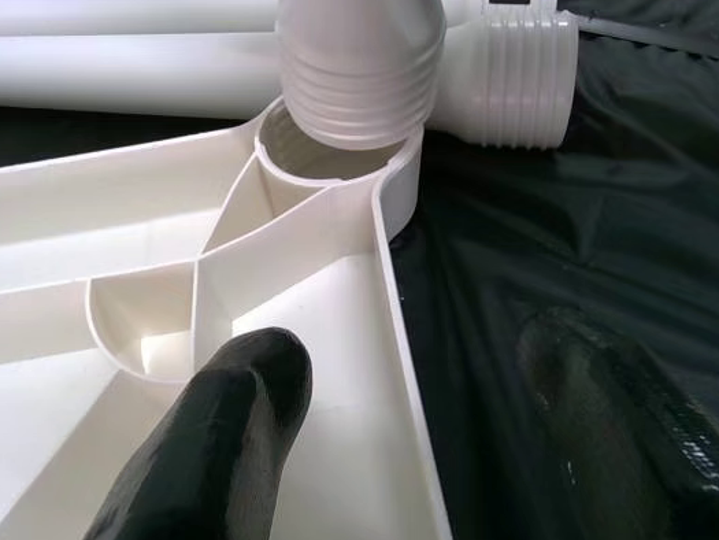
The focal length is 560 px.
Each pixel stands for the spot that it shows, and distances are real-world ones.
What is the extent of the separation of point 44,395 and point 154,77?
0.13 metres

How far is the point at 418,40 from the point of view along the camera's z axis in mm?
148

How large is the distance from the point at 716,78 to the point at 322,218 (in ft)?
0.63

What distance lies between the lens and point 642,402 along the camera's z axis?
0.07 m

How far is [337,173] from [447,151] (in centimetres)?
5.5

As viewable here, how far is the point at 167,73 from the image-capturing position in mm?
222

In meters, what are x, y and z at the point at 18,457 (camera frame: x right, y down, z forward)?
(-0.093, 0.051, 0.152)

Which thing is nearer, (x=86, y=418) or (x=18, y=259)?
(x=86, y=418)

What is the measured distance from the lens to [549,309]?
0.565 ft

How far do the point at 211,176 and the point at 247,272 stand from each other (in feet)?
0.18

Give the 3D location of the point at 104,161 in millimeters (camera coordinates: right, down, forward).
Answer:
(-88, -38, 192)

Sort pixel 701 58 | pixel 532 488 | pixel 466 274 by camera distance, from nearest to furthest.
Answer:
1. pixel 532 488
2. pixel 466 274
3. pixel 701 58

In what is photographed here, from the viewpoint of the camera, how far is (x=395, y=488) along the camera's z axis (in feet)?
0.45

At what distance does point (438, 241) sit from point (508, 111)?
0.06 metres

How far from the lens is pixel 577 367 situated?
8.0 centimetres

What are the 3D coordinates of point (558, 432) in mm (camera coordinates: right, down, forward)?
(31, 25, 86)

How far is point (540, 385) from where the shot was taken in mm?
93

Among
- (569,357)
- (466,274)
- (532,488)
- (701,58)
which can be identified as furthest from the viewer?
(701,58)

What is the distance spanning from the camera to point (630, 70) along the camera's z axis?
24.3cm

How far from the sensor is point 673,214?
18.9cm

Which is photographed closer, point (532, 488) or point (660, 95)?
point (532, 488)

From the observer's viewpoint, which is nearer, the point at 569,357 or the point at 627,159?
the point at 569,357

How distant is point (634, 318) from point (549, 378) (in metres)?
0.10
